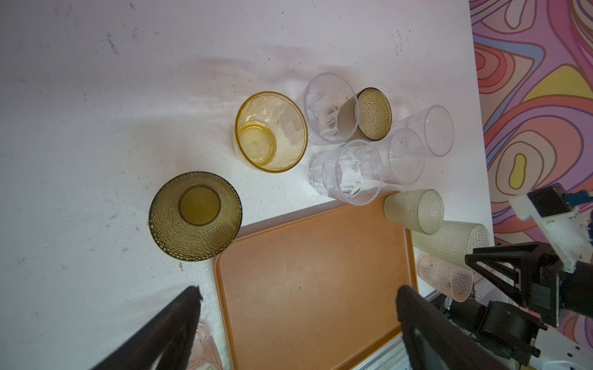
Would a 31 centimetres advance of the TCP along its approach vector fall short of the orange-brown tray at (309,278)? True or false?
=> false
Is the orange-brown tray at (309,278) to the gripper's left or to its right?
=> right
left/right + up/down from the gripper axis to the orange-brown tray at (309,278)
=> right: 2.2 centimetres, down: 19.8 centimetres
